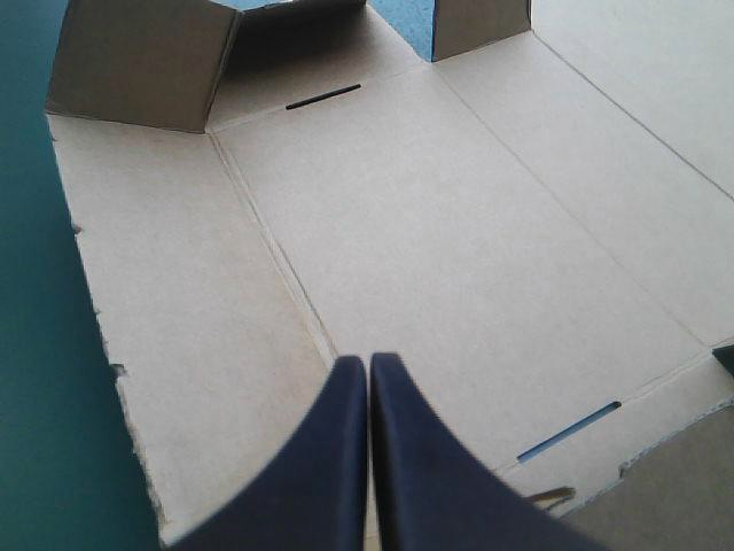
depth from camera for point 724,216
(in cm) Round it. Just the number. 36
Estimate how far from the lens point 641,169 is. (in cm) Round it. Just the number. 38
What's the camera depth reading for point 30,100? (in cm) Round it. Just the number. 41
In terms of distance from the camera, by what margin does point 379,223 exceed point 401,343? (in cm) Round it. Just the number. 5
